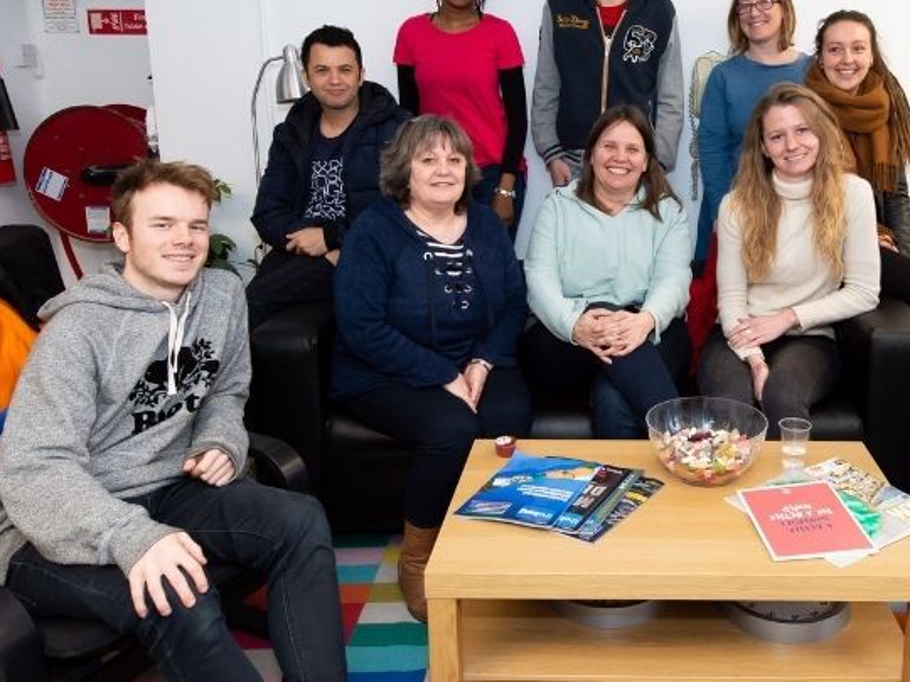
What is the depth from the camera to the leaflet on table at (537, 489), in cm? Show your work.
Opposite edges: (455, 513), (641, 473)
Physical span across the line of sight ≈ 36.5 cm
Span in pixels = √((641 − 455)² + (513 − 473)²) = 190 px
Focal length ≈ 940 px
Distance = focal length × physical span / span in pixels = 940 × 36.5 / 190 = 180.6 cm
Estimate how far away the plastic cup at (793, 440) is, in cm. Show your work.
Opposite edges: (794, 417), (798, 469)
Physical span across the line of sight ≈ 10.9 cm
Span in pixels = √((798 − 794)² + (469 − 417)²) = 52 px
Distance = focal length × physical span / span in pixels = 940 × 10.9 / 52 = 197.0 cm
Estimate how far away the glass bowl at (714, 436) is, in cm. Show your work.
Opposite edges: (647, 434), (766, 434)
Physical span across the line of sight ≈ 24.3 cm
Span in pixels = 766 − 647 = 119 px
Distance = focal length × physical span / span in pixels = 940 × 24.3 / 119 = 191.9 cm
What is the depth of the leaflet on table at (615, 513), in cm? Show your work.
Opposite edges: (581, 540), (656, 478)
Physical span across the line of sight ≈ 18.1 cm
Span in pixels = √((656 − 581)² + (540 − 478)²) = 97 px
Distance = focal length × physical span / span in pixels = 940 × 18.1 / 97 = 175.4 cm
